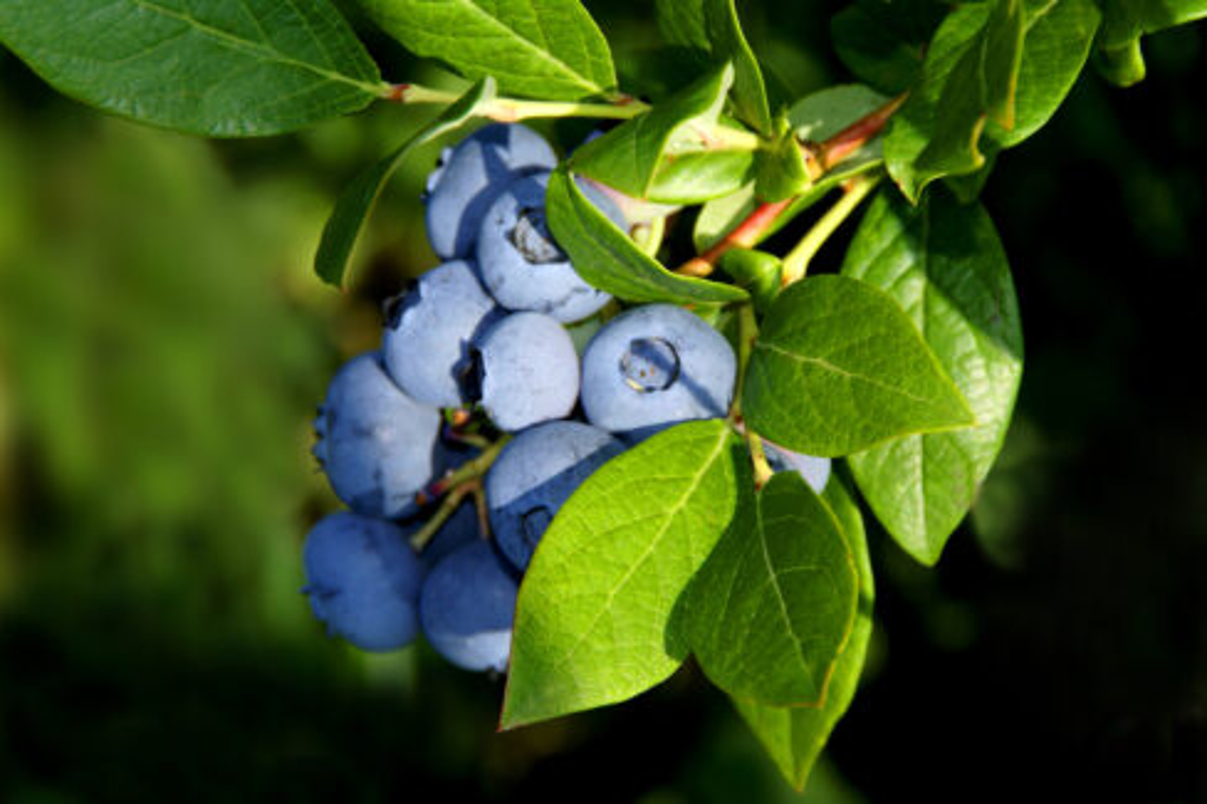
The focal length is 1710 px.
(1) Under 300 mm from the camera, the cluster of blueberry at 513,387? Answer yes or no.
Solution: Yes.
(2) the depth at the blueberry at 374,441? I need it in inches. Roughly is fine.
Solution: Estimated at 7 in.
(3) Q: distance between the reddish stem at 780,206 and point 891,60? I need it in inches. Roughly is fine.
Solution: Just about 1 in.
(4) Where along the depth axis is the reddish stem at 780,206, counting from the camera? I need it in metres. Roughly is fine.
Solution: That's 0.17 m.
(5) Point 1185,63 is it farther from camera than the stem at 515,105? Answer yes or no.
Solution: Yes.
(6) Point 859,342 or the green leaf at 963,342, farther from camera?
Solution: the green leaf at 963,342
